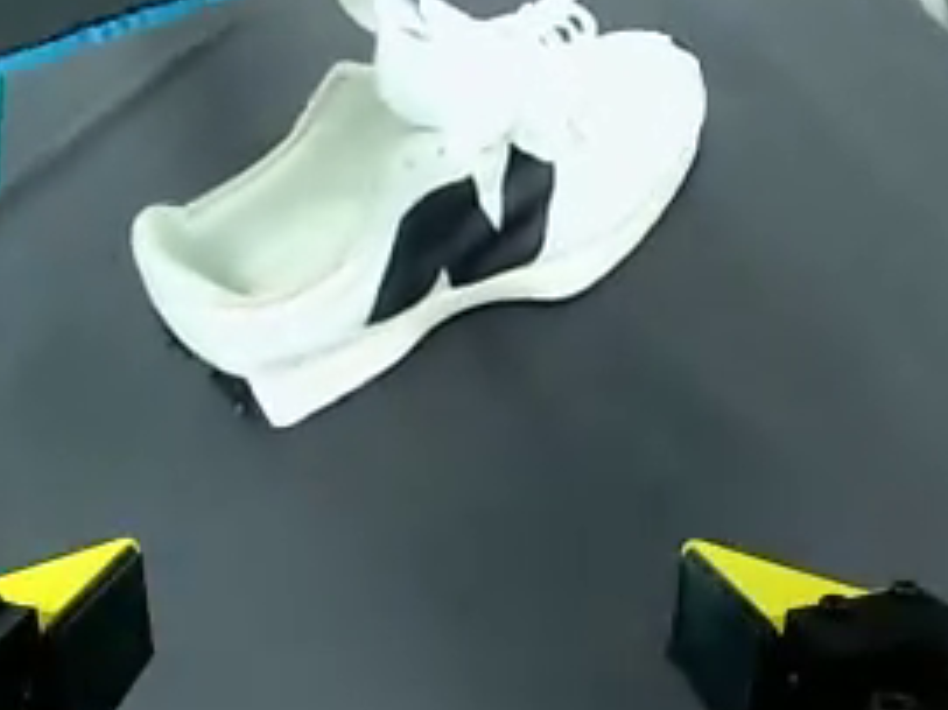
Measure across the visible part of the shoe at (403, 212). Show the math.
Physical span ≈ 24.1 cm
Edge pixels: (250, 395), (579, 4)
Apparent span = √((579 - 250)² + (395 - 4)²) = 511 px
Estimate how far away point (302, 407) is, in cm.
34.4
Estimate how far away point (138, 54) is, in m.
0.543
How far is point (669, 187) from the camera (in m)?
0.354
